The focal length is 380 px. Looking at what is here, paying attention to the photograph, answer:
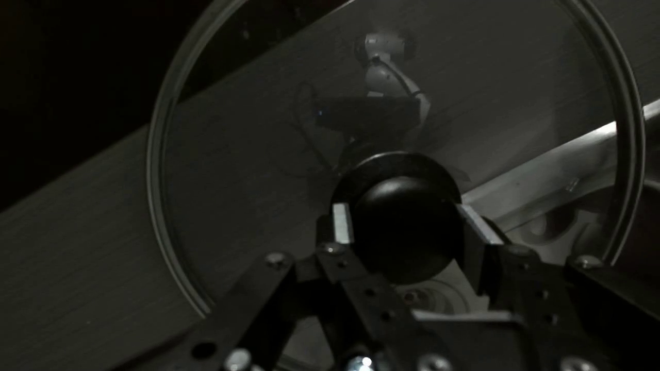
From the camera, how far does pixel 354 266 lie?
11.5cm

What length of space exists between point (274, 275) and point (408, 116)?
12.1 centimetres

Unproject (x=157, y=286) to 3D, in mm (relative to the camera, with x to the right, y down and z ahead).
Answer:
(-106, 60, 229)

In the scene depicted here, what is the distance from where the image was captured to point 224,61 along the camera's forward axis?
18.8 cm

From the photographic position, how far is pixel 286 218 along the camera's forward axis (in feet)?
0.703

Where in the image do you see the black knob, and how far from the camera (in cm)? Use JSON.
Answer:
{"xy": [405, 218], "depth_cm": 15.4}

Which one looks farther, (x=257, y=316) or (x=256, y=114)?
(x=256, y=114)

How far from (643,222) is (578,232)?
0.136ft

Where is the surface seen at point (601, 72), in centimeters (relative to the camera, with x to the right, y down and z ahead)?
(13.2, -5.6, 18.5)

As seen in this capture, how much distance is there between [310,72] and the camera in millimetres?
189

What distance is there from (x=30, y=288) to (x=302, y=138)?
191 mm

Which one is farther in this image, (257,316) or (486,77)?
(486,77)

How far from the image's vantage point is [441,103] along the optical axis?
0.196 metres

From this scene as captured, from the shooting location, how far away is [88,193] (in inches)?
8.28

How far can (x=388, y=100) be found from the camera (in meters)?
0.194

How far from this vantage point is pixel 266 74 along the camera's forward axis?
18.9 centimetres

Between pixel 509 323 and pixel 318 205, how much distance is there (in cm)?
13.0
